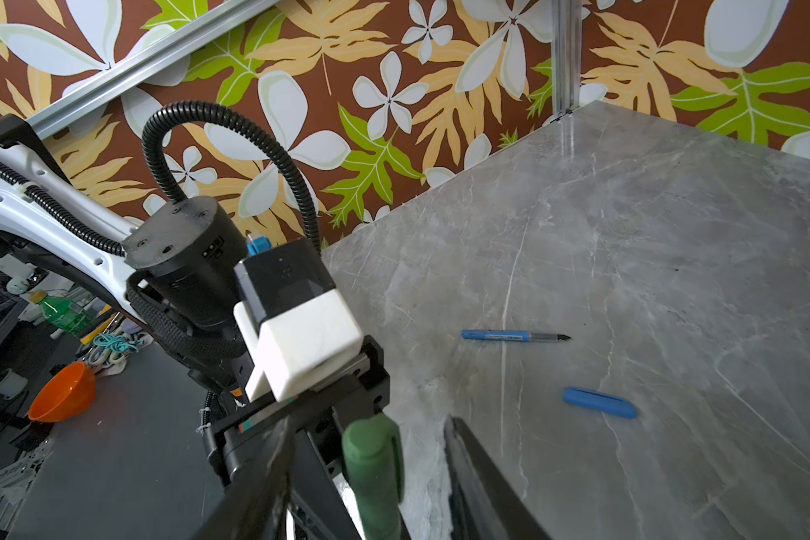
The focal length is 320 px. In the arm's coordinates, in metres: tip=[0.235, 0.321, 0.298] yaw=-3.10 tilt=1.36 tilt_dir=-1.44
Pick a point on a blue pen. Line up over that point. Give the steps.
Blue pen: pixel (472, 334)
Spot straight below the gripper: (362, 437)
Gap right in the picture: about 0.043 m
Gap up in the picture: about 0.214 m
Picture right, in the arm's axes = (cos(yaw), sin(yaw)) = (cos(-3.10), sin(-3.10)) = (-0.999, -0.042)
Picture up, in the arm's axes = (-sin(yaw), cos(yaw)) = (0.042, -0.999)
Move = gap right * picture right + gap up * picture up = 0.043 * (-0.999, -0.042) + 0.214 * (0.042, -0.999) = (-0.034, -0.216) m
Target = tip + move = (0.235, 0.321) + (-0.034, -0.216) = (0.201, 0.105) m
Length of the move = sqrt((-0.034)^2 + (-0.216)^2) = 0.219 m
Lined up to begin with (within 0.02 m)? 0.219 >= 0.02, so no
